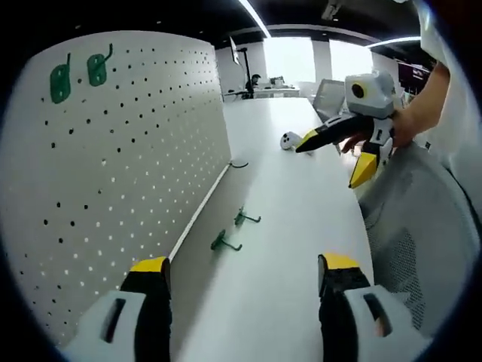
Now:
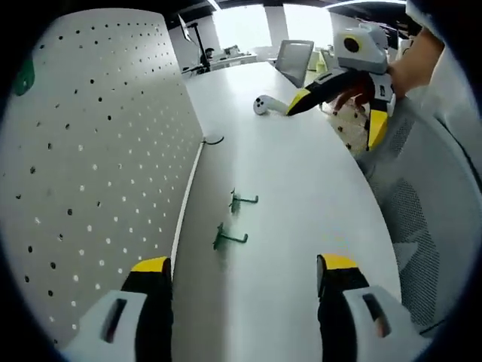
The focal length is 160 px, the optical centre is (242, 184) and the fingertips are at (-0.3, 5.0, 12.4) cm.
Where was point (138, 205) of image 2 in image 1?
[153, 206]
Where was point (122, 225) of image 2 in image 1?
[134, 217]
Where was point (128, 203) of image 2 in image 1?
[145, 202]
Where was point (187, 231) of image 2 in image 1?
[191, 237]
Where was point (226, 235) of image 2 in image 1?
[225, 241]
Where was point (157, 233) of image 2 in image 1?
[163, 234]
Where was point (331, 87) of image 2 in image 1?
[339, 130]
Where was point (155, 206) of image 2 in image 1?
[168, 211]
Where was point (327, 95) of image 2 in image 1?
[335, 137]
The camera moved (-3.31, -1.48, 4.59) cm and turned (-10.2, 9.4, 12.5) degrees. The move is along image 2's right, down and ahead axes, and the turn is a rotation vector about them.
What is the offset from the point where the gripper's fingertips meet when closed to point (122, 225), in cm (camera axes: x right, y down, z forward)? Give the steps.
Match in image 1: (134, 217)
Lens distortion: too large to triangulate
Depth: about 13.3 cm
Right of the camera: about -13.1 cm
Down from the camera: about 4.5 cm
From the fingertips = (right, down, depth) - fingertips = (-13.1, 4.5, 13.3) - (-0.3, 5.0, 12.4) = (-12.8, -0.5, 0.9) cm
Would closing now pinch that exact spot? no
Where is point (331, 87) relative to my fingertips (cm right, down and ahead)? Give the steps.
Match in image 1: (339, 130)
Lens distortion: too large to triangulate
Depth: about 16.9 cm
Right of the camera: about 12.6 cm
Down from the camera: about -13.7 cm
From the fingertips = (right, down, depth) - fingertips = (12.6, -13.7, 16.9) - (-0.3, 5.0, 12.4) = (12.9, -18.7, 4.5) cm
Would closing now pinch that exact spot? no
